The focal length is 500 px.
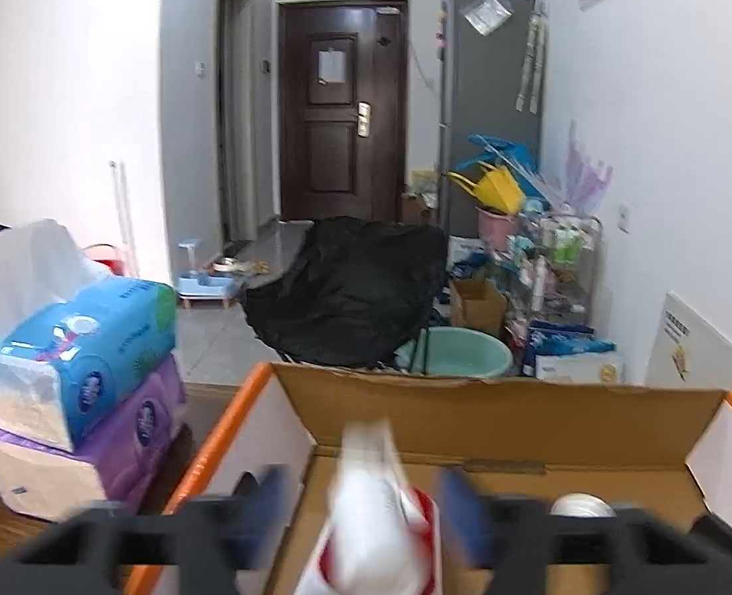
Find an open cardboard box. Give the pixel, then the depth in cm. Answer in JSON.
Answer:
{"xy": [507, 418], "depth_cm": 30.5}

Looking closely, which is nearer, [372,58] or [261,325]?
[261,325]

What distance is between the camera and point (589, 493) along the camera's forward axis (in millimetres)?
288

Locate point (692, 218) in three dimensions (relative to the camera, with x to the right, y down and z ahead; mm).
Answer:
(858, -232, 1101)

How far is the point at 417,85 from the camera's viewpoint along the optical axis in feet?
13.553

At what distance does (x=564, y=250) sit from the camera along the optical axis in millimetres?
1680

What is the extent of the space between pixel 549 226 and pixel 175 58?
2088 mm

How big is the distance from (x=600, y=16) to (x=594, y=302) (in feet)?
3.872

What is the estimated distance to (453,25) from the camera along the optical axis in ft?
8.015

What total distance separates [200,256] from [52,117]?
4.180ft

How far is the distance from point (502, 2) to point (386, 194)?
232.2 cm

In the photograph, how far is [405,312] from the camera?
4.747 ft

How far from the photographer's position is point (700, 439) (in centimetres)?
29.2

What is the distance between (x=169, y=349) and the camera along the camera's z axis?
0.330 metres

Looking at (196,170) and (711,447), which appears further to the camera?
(196,170)

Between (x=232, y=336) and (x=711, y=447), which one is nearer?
(x=711, y=447)

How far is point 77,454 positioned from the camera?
227 mm

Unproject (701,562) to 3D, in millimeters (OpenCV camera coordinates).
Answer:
(61, 45, 65)
